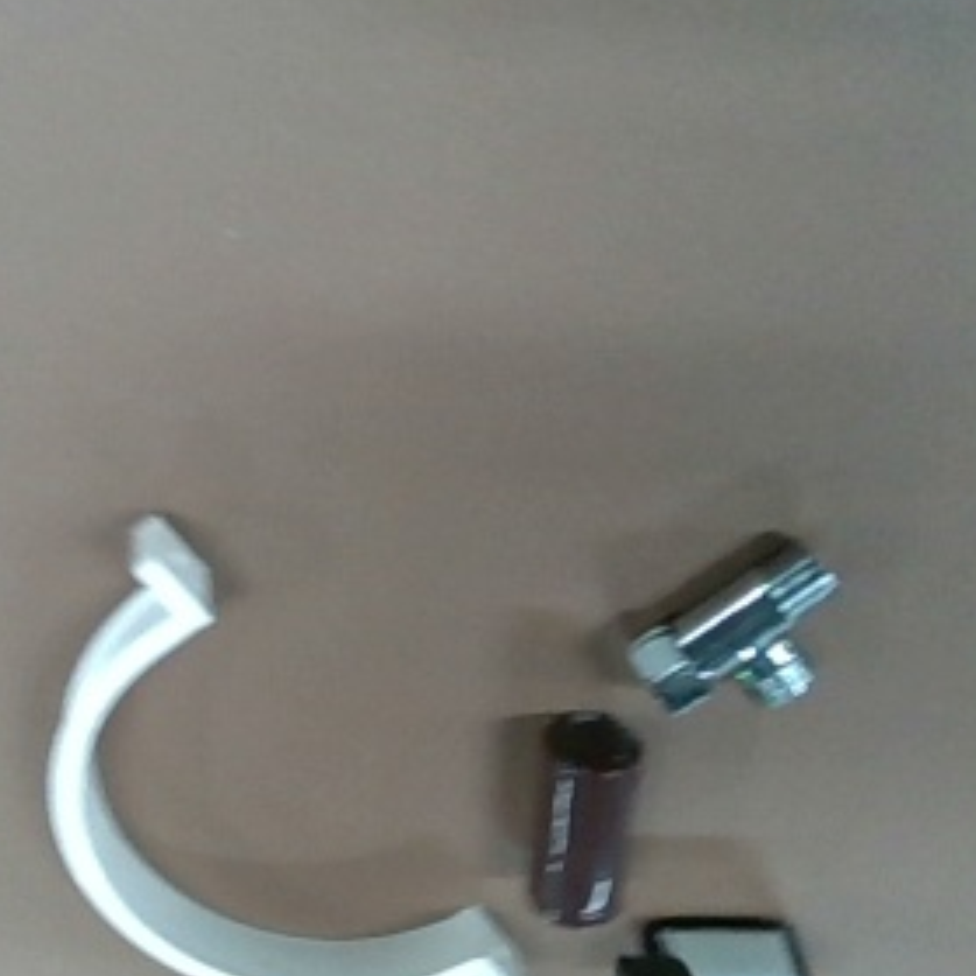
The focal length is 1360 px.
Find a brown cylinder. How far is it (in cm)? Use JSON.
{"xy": [578, 816], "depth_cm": 40.2}
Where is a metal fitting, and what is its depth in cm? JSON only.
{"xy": [732, 631], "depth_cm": 38.0}
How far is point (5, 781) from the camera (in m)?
0.43
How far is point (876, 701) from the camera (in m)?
0.41
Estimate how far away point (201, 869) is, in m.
0.44
